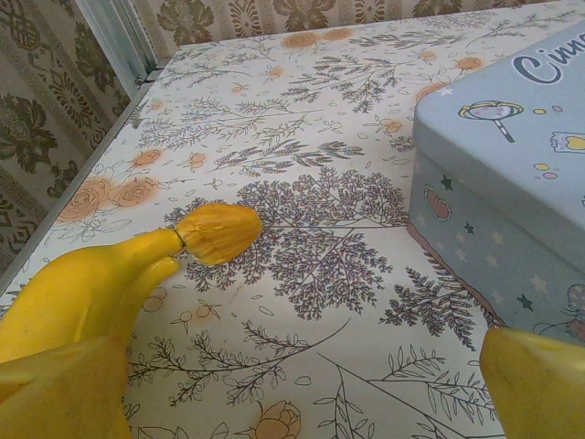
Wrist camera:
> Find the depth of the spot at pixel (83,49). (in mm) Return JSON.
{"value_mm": 385}
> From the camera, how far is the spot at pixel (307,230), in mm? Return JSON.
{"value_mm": 208}
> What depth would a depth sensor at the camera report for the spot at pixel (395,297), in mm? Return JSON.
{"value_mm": 172}
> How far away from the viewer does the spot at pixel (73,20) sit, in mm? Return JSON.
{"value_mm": 373}
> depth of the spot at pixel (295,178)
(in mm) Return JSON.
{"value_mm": 238}
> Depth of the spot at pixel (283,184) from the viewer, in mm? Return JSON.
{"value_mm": 237}
